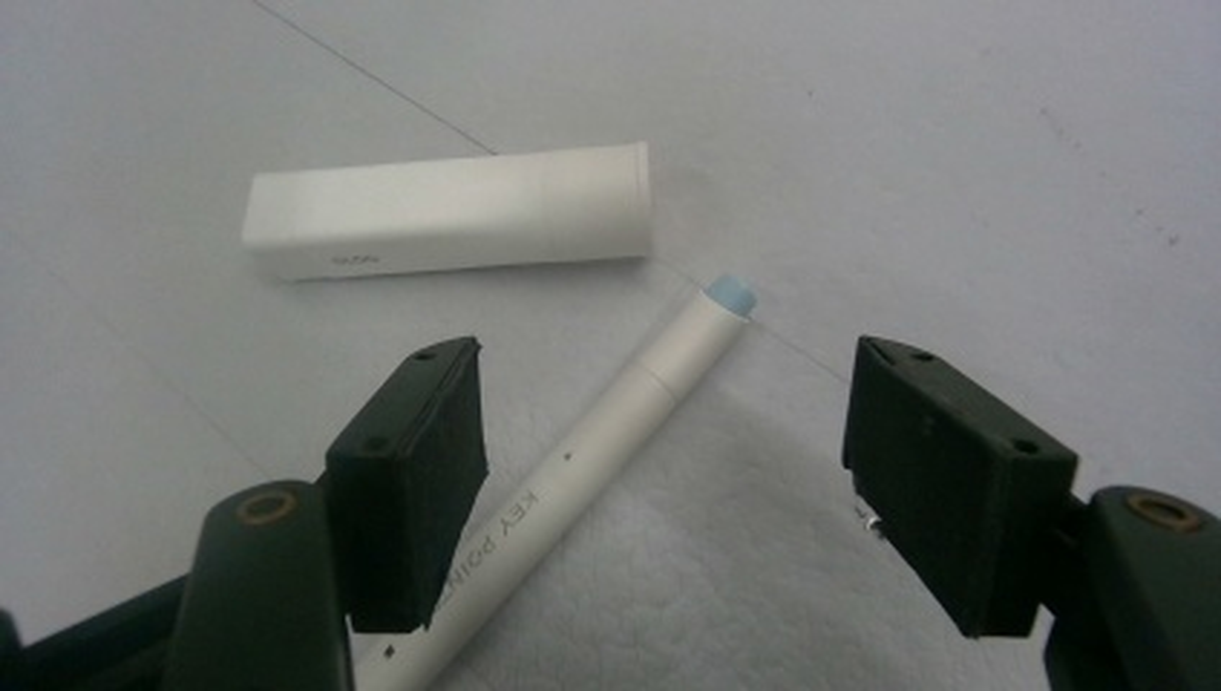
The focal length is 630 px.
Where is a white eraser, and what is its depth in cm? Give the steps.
Location: (539, 208)
Edge pixels: (245, 228), (650, 199)
Apparent size = sqrt((650 - 245)^2 + (228 - 199)^2) = 406 px
Real size ≈ 8.7 cm
Depth = focal length * real size / apparent size = 630 * 8.7 / 406 = 13.5 cm
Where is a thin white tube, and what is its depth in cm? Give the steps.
Location: (502, 551)
Edge pixels: (534, 472), (579, 513)
Apparent size = sqrt((579 - 534)^2 + (513 - 472)^2) = 61 px
Real size ≈ 1.2 cm
Depth = focal length * real size / apparent size = 630 * 1.2 / 61 = 12.4 cm
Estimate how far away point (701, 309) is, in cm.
13.0
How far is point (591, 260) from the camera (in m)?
0.14
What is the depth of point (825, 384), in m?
0.14
